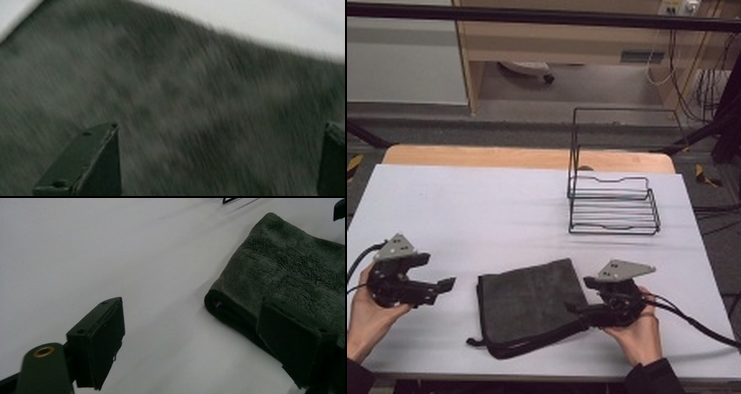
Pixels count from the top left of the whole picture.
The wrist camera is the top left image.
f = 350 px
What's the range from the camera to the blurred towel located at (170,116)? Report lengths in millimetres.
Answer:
174 millimetres
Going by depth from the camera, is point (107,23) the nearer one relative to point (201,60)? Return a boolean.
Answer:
False
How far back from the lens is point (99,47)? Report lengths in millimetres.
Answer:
213 millimetres
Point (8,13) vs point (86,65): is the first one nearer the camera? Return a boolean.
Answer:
False
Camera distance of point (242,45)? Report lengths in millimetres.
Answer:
194 millimetres
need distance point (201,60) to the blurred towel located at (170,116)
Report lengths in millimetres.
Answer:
38 millimetres
